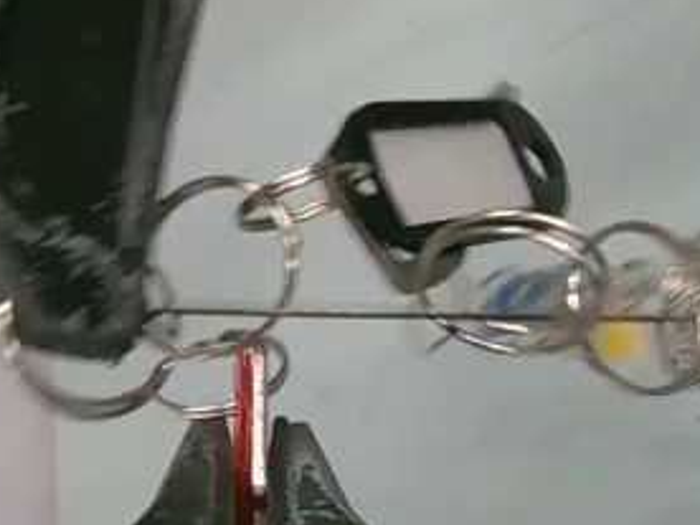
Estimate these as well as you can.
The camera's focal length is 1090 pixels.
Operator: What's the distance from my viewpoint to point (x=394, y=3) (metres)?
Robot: 0.52 metres
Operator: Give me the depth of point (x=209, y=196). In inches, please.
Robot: 24 inches
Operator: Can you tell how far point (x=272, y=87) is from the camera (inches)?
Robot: 23 inches
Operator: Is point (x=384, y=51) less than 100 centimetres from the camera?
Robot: yes
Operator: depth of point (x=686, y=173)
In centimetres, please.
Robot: 40 centimetres
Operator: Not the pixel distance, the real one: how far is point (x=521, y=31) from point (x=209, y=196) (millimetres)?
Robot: 222 millimetres
